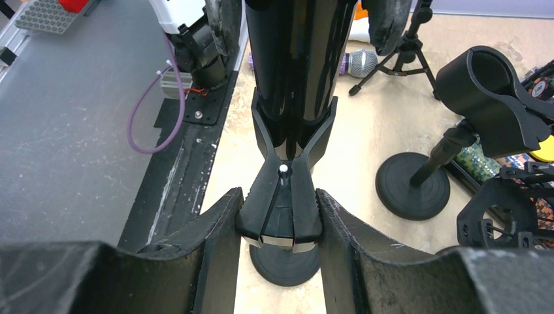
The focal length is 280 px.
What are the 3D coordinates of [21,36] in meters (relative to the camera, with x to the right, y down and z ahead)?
(-0.605, -0.288, 0.651)

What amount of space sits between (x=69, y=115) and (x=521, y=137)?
0.69 m

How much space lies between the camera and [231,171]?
1.579 ft

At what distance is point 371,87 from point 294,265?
1.139 ft

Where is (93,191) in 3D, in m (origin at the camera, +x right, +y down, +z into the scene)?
(-0.320, 0.053, 0.475)

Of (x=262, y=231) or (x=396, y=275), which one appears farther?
(x=262, y=231)

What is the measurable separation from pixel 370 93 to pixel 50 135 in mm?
608

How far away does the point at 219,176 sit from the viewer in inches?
18.82

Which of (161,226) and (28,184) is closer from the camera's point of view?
(161,226)

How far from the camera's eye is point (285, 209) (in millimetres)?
120

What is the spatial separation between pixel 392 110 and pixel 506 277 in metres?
0.52

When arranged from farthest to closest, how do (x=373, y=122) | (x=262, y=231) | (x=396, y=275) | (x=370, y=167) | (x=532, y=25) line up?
(x=532, y=25) > (x=373, y=122) > (x=370, y=167) > (x=262, y=231) > (x=396, y=275)

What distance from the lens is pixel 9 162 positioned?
1.675 ft

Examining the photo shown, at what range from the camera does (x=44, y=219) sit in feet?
1.51

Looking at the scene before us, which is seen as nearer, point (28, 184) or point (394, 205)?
point (394, 205)

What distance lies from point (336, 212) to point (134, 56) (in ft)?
2.12

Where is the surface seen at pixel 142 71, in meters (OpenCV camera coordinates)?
(-0.290, -0.184, 0.582)

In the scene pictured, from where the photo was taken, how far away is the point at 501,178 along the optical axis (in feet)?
0.82

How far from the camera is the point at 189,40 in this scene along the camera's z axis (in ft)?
1.36

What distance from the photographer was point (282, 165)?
0.421 ft

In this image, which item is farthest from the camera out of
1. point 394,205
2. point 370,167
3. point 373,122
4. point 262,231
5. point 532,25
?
point 532,25

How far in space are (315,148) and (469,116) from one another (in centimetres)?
19.4

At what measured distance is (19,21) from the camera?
0.65 m
